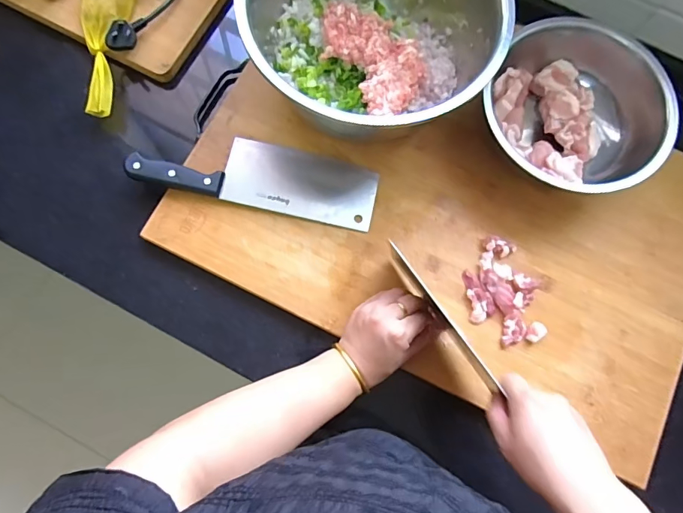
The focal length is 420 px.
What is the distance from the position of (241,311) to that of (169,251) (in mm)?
105

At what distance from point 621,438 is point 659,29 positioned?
1.553ft

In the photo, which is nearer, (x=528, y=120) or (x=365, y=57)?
(x=365, y=57)

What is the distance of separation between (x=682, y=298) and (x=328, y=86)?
1.522 ft

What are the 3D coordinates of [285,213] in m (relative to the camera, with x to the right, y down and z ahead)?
(-0.065, -0.049, 0.482)

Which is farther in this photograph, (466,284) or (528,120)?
(528,120)

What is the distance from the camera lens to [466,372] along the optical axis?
1.487 feet

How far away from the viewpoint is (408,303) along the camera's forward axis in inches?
16.42

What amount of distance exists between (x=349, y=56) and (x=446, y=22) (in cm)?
13.9

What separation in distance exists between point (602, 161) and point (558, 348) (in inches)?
9.50

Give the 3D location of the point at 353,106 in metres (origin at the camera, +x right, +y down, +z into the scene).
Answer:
(0.013, -0.166, 0.472)

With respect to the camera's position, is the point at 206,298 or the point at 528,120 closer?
the point at 206,298

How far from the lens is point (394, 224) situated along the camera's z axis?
0.490m

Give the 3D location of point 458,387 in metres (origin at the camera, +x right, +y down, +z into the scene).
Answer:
(0.122, 0.138, 0.451)

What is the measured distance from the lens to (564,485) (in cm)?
30.0

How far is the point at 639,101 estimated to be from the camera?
499 mm

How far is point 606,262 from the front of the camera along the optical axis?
0.496 meters

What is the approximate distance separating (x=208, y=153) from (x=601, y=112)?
1.523 ft

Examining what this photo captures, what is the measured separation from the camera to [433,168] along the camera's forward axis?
509mm

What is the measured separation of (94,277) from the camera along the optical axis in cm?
46.5

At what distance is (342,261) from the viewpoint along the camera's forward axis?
1.565ft
